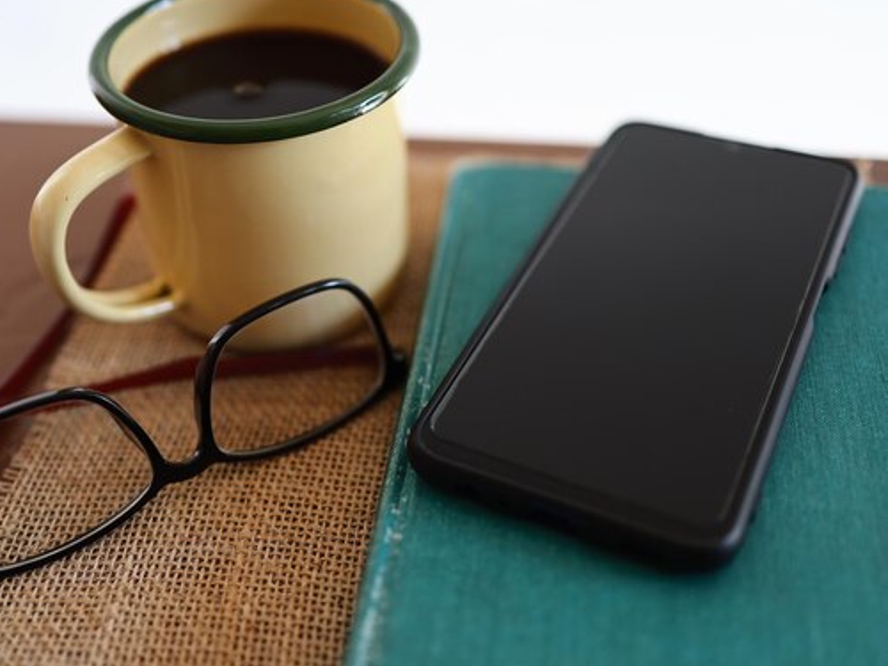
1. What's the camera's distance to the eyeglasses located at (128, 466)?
0.404m.
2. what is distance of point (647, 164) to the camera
0.439m.
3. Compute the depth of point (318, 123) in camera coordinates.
0.387m.
